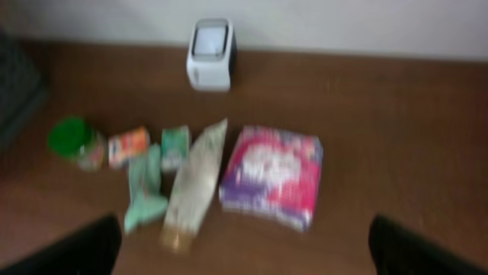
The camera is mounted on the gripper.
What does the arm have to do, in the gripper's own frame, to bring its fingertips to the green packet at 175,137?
4.8in left / 4.6in down / 13.2in forward
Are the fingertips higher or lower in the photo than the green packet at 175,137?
lower
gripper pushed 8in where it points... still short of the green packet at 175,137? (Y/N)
Y
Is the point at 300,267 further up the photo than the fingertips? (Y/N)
N
